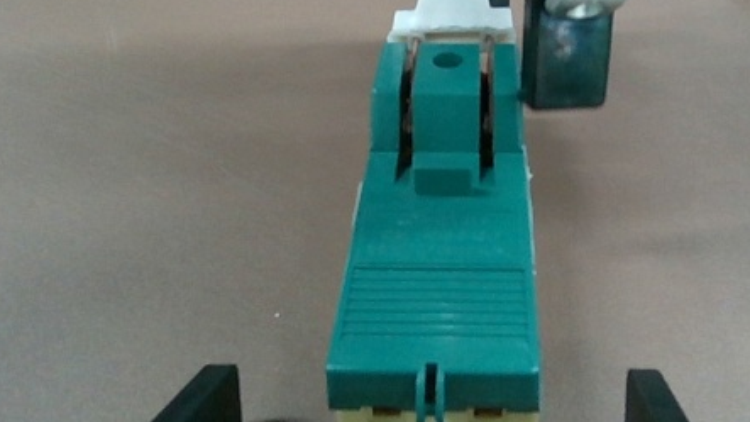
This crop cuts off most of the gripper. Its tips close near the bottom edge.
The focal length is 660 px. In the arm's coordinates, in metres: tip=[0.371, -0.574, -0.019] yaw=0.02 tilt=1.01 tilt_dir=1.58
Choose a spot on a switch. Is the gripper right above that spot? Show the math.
Switch: pixel (434, 270)
Going straight down, the gripper lands at: (433, 406)
Error right in the image ≈ 0.001 m
Error up in the image ≈ 0.011 m
Image right, in the arm's axes = (cos(yaw), sin(yaw)) = (cos(0.02), sin(0.02)) = (1.000, 0.020)
Image up, in the arm's axes = (-sin(yaw), cos(yaw)) = (-0.020, 1.000)
Move = error right · image right + error up · image up = 0.001 · (1.000, 0.020) + 0.011 · (-0.020, 1.000) = (0.001, 0.011) m
New position = tip + move = (0.371, -0.574) + (0.001, 0.011) = (0.372, -0.563) m
Distance to move = √(0.001² + 0.011²) = 0.011 m
Lined up (within 0.02 m)? 0.011 < 0.02, so yes
